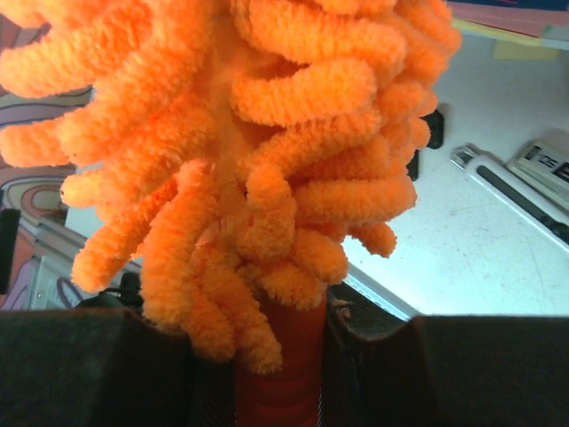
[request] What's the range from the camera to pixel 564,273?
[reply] 31.3 centimetres.
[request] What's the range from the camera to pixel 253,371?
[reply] 7.2 centimetres.
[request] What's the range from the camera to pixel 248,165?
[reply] 7.1 centimetres.
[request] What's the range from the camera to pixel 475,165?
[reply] 33.1 centimetres.
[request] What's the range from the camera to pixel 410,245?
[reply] 36.5 centimetres.
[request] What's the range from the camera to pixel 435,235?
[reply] 35.5 centimetres.
